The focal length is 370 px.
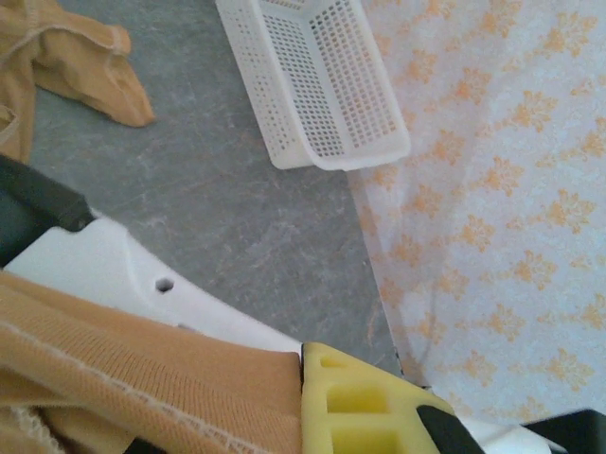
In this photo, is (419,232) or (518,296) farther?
(419,232)

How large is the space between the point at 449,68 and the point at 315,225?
318 mm

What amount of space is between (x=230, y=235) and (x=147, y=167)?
12.4cm

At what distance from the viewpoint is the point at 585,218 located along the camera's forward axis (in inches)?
18.69

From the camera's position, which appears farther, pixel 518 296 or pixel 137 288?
pixel 518 296

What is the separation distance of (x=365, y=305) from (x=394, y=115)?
0.317m

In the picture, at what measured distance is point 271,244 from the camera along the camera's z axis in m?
0.505

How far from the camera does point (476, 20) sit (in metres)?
0.534

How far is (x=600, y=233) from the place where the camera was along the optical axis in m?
0.465

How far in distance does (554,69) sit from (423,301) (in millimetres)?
393

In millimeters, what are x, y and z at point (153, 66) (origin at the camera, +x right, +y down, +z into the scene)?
(-177, -198, 453)

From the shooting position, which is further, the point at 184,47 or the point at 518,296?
the point at 518,296

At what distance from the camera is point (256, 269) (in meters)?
0.477

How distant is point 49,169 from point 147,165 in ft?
0.311

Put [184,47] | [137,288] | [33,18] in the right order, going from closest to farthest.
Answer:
[137,288], [33,18], [184,47]

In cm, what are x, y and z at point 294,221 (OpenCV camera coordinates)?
(-0.5, -0.9, 54.4)

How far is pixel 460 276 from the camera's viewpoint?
599 millimetres

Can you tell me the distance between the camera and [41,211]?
12.5cm

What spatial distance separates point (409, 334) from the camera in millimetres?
680

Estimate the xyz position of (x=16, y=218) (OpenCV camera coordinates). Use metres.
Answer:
(-0.094, -0.003, 0.122)

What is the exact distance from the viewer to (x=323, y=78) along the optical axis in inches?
26.24

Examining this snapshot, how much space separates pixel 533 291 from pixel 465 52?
0.364 metres

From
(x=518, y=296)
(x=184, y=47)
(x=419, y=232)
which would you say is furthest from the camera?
(x=419, y=232)
